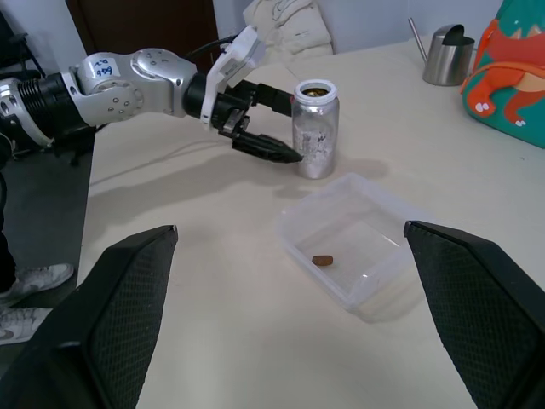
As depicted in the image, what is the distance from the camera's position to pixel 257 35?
0.330 metres

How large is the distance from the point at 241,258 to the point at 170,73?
0.665 ft

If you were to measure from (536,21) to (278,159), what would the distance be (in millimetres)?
383

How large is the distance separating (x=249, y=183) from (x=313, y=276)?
160 mm

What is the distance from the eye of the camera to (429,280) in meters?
0.089

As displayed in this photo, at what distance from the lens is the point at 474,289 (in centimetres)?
7.0

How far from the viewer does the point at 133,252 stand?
0.244ft

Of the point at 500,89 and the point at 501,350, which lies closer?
the point at 501,350

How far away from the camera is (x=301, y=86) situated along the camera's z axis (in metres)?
0.379

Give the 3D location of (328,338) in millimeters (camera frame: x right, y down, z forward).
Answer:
(50, 106, 263)

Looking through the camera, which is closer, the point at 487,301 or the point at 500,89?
the point at 487,301

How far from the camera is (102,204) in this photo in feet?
1.352

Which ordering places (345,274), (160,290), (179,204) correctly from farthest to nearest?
(179,204), (345,274), (160,290)

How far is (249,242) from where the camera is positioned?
348mm

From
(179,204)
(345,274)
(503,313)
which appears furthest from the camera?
(179,204)

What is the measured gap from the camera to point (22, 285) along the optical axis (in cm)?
122.4

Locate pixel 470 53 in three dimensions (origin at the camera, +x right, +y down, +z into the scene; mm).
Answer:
(367, -268, 596)

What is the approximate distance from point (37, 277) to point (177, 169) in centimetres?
112.8

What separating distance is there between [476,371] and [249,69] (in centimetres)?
31.7

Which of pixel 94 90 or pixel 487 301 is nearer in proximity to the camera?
pixel 487 301

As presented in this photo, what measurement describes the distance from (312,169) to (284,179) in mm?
37

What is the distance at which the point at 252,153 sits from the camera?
371 mm

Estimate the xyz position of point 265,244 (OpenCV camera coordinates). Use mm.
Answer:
(0, 42, 344)
